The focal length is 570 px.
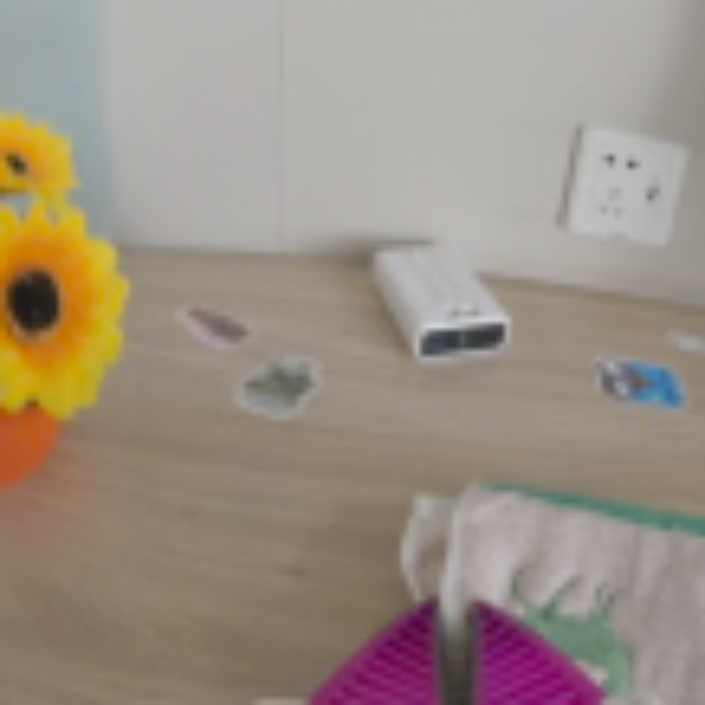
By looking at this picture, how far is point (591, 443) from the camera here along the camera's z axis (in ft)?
0.986

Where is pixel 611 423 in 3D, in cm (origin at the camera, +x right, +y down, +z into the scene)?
(15.4, 4.2, 31.3)

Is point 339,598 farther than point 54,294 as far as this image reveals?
Yes

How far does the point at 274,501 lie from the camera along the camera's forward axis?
0.271 m

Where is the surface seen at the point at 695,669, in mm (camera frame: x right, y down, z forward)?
(133, 128, 170)

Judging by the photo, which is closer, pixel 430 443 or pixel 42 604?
pixel 42 604

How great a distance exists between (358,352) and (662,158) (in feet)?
0.902

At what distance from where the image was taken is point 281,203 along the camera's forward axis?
0.464m

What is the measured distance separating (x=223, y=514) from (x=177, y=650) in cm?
7.5

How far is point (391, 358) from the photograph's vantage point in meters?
0.368

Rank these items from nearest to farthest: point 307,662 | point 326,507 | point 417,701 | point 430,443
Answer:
point 417,701 → point 307,662 → point 326,507 → point 430,443

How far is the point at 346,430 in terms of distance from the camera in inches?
12.34

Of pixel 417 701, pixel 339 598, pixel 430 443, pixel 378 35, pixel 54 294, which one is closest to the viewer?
pixel 417 701

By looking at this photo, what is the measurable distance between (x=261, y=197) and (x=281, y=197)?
0.017 m

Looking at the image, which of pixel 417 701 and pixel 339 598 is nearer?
pixel 417 701

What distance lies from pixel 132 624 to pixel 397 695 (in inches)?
6.36

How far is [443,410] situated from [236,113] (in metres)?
0.289

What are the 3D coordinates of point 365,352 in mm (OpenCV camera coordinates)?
(8, 0, 372)

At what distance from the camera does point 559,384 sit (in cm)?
34.5

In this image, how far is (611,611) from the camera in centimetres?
20.1

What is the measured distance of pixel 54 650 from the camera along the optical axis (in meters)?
0.197

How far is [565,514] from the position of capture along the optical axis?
24.1 centimetres

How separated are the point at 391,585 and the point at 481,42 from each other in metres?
0.357
